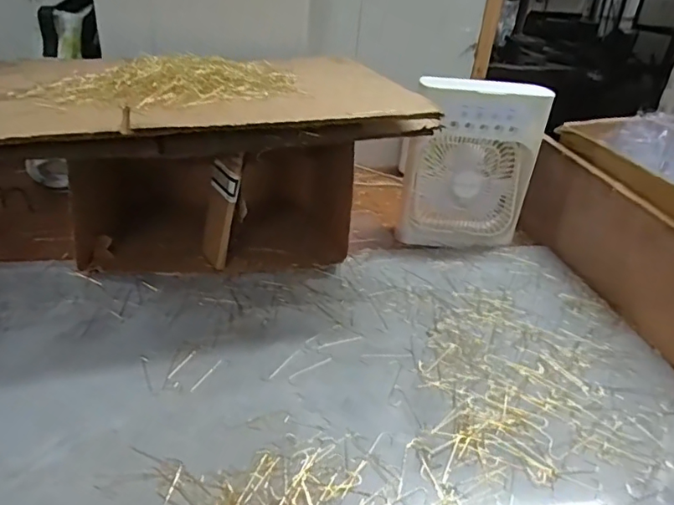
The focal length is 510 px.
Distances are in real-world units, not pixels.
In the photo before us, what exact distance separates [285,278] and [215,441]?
0.28 meters

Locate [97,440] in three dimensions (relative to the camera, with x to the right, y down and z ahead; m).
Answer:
(-0.217, 0.170, 0.459)

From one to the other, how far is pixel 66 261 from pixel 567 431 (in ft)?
2.11

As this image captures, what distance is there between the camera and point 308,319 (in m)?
0.63

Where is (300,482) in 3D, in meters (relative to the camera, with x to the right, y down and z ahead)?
(-0.031, 0.196, 0.435)

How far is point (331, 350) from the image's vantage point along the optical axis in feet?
1.92

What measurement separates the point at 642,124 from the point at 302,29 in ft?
1.85

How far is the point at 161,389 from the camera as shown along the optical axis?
0.52m

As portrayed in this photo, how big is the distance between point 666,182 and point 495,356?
12.29 inches

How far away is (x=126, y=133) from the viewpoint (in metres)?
0.48

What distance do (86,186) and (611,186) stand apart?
2.294 feet

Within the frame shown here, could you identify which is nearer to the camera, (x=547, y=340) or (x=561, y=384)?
(x=561, y=384)

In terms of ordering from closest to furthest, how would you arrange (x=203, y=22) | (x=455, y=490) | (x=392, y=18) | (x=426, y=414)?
(x=455, y=490)
(x=426, y=414)
(x=203, y=22)
(x=392, y=18)

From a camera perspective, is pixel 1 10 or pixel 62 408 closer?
pixel 62 408

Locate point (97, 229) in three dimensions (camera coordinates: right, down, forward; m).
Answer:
(-0.327, -0.031, 0.690)

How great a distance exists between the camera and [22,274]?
66.8 centimetres

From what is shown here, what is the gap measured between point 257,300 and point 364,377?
18.4 cm

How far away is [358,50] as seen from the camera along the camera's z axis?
3.424 ft

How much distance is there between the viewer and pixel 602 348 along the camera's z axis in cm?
63.4

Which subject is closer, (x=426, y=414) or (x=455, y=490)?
(x=455, y=490)

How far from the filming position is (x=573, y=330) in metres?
0.66

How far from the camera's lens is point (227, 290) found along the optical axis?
673 millimetres

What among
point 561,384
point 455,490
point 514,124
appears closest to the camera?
point 455,490
